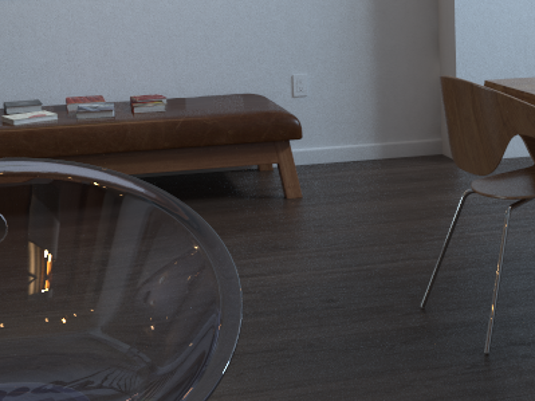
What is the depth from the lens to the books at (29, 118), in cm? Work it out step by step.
Edge pixels: (3, 120), (57, 115)
Physical span parallel to the image plane ≈ 27.1 cm
Apparent span = √((57 − 3)² + (120 − 115)²) = 54 px
Focal length ≈ 1190 px
Depth = focal length × physical span / apparent span = 1190 × 27.1 / 54 = 597.2 cm
